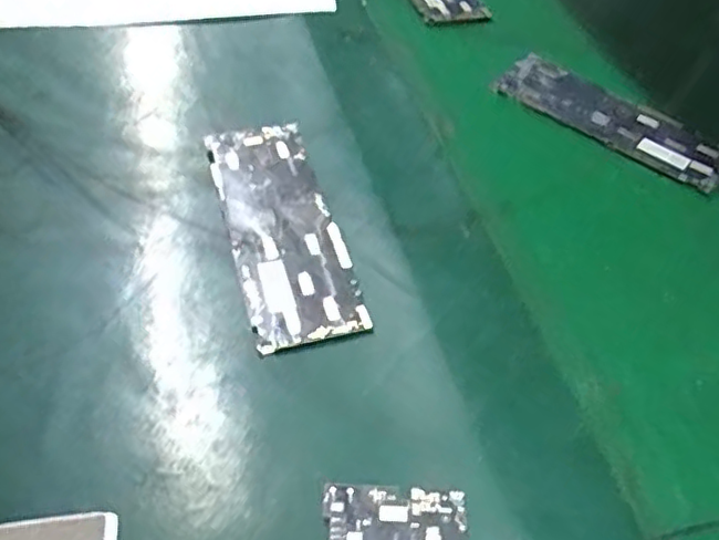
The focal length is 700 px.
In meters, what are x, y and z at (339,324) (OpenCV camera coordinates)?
(-0.008, 0.021, 0.264)

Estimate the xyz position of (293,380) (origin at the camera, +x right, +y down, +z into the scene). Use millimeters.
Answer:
(-24, 40, 251)

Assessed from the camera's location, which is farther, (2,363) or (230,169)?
(230,169)

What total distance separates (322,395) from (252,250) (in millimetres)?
71

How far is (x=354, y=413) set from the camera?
0.798 ft

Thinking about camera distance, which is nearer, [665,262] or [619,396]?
[619,396]

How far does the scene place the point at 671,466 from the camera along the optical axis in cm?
24.5

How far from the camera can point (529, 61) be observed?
1.319ft

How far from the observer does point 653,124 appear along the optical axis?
1.204 feet

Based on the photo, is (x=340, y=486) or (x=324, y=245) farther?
(x=324, y=245)

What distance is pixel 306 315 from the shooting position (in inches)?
10.50

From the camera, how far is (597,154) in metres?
0.358

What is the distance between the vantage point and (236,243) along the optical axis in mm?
289

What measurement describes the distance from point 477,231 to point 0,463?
0.656 ft

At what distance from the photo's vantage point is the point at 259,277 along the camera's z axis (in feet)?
0.907

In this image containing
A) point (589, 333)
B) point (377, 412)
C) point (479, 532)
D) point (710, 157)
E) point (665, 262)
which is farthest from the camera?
point (710, 157)

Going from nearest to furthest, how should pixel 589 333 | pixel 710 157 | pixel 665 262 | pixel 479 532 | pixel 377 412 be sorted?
pixel 479 532 < pixel 377 412 < pixel 589 333 < pixel 665 262 < pixel 710 157

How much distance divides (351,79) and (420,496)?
22.8 centimetres

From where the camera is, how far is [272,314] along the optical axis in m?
0.265

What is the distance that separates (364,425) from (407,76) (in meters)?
0.211

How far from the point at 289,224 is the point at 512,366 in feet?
0.356

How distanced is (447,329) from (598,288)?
74mm

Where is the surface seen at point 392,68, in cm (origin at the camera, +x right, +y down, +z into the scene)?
(1.8, -11.0, 38.2)
